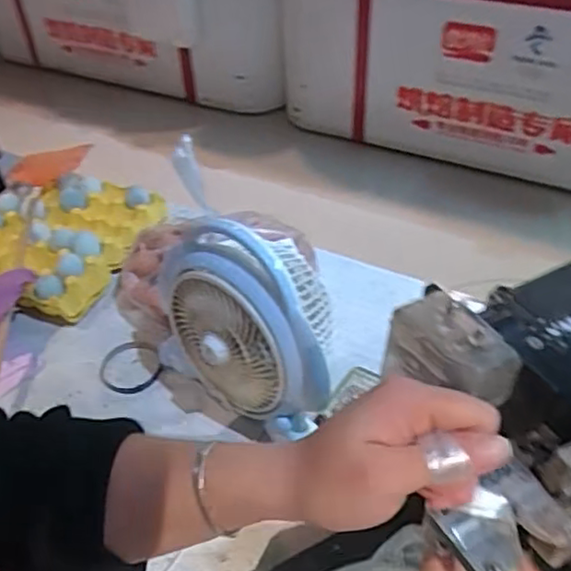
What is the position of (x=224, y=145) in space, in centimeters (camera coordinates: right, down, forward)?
(-25.4, -57.5, 272.0)

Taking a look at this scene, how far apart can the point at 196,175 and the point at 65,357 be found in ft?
1.009

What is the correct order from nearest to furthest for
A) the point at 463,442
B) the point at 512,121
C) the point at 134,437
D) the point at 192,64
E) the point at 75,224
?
the point at 463,442
the point at 134,437
the point at 75,224
the point at 512,121
the point at 192,64

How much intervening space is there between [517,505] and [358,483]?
10.2 cm

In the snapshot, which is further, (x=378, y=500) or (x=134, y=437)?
(x=134, y=437)

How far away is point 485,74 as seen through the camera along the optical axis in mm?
2152

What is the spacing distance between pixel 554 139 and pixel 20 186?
5.647ft

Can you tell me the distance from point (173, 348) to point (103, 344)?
12.1cm

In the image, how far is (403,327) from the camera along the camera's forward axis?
38.7cm

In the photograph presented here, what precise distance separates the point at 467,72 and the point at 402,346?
6.595ft

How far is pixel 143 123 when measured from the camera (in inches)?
111.09

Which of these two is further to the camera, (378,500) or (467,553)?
(467,553)

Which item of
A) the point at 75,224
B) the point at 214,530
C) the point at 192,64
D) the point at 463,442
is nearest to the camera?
the point at 463,442

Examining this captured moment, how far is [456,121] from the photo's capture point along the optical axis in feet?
7.663

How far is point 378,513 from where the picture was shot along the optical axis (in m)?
0.297

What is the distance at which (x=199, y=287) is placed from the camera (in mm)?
716

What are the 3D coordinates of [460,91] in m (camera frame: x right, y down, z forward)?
(0.579, -0.638, 2.237)

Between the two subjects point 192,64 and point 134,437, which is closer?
point 134,437

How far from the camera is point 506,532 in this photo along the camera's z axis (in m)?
0.332

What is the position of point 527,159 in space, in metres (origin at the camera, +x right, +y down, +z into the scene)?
(0.817, -0.422, 2.282)

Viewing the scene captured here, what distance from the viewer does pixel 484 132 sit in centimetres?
229.9

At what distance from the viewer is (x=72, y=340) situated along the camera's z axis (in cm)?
91.0

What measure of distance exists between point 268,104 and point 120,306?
197.9 centimetres
